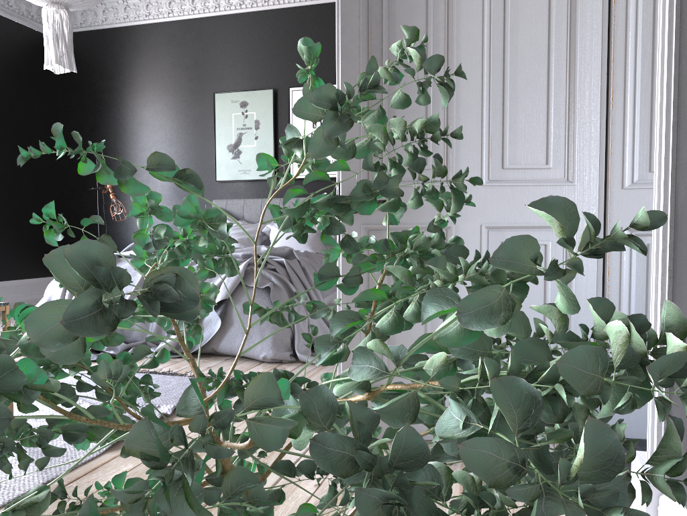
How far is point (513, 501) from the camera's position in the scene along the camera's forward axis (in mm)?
364

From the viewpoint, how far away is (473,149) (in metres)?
2.41

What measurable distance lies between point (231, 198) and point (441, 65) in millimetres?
6889

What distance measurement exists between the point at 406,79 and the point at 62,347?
2.29 m

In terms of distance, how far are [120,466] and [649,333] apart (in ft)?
7.28

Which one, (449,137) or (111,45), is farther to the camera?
(111,45)

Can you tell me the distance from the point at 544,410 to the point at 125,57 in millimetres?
8303

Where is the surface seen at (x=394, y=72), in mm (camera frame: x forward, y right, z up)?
(665, 57, 220)

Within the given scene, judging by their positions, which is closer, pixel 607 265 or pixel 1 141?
pixel 607 265

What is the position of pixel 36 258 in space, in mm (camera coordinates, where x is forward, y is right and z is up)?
(7594, -3919, 148)

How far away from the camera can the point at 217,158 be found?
7277 mm

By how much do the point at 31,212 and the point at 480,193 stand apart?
6.80 m

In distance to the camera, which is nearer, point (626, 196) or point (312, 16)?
point (626, 196)

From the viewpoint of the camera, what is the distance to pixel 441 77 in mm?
637

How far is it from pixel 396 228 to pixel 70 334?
2.16 m

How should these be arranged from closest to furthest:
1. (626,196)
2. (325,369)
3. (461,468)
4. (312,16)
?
(461,468) < (626,196) < (325,369) < (312,16)

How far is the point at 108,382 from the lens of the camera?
0.44 metres

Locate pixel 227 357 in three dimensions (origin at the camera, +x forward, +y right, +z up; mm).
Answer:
(4205, -818, -620)

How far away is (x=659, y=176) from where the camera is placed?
4.27ft

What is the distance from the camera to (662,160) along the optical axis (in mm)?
1294

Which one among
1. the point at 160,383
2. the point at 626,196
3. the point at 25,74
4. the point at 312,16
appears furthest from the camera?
the point at 25,74

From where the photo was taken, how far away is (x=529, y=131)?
243cm

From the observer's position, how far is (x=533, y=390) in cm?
31
